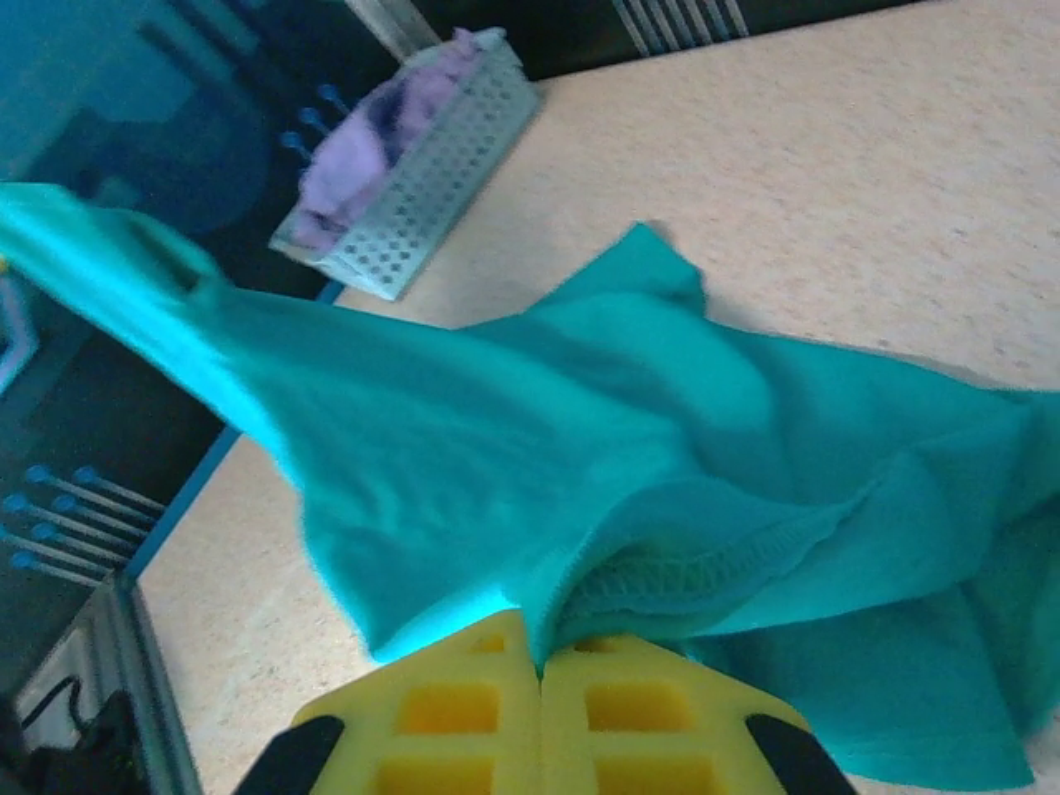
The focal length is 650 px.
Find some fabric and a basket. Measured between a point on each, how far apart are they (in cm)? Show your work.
Fabric: pixel (355, 158), depth ≈ 65.8 cm
Basket: pixel (443, 173), depth ≈ 63.7 cm
Difference in the image plane ≈ 9.6 cm
Depth difference = 65.8 - 63.7 = 2.1 cm
Distance = √(difference in the image plane² + depth difference²) = √(9.6² + 2.1²) = 9.8 cm
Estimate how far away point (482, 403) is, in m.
0.354
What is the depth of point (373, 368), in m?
0.343
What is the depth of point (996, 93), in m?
0.348
